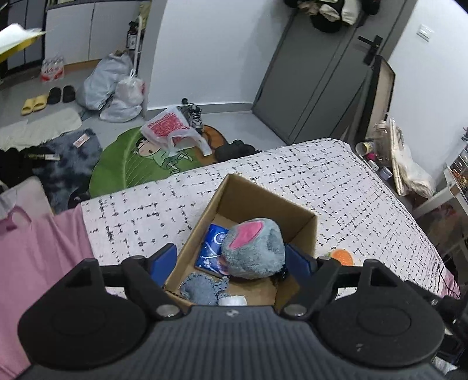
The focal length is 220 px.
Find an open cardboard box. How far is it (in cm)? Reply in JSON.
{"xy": [304, 231], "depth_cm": 31.2}
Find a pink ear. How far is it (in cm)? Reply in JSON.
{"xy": [247, 233], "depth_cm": 27.2}
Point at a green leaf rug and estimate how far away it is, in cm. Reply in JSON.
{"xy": [129, 167], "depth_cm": 92.3}
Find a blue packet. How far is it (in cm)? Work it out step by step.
Location: (212, 249)
Edges: (209, 273), (225, 228)
Size in pixels = √((225 − 209)² + (273 − 228)²) = 48 px
Actual size ≈ 6.7 cm
Distance from the camera = focal length × actual size ÷ size in pixels = 220 × 6.7 ÷ 48 = 30.7 cm
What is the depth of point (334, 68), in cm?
105.0
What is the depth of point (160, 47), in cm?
90.0
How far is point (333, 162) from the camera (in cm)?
59.2
